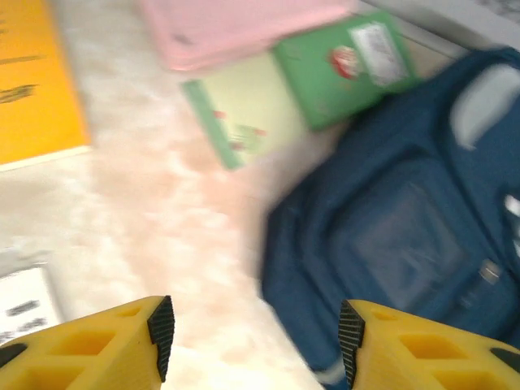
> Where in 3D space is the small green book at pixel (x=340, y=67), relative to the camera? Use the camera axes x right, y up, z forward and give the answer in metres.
0.086, 0.131, 0.319
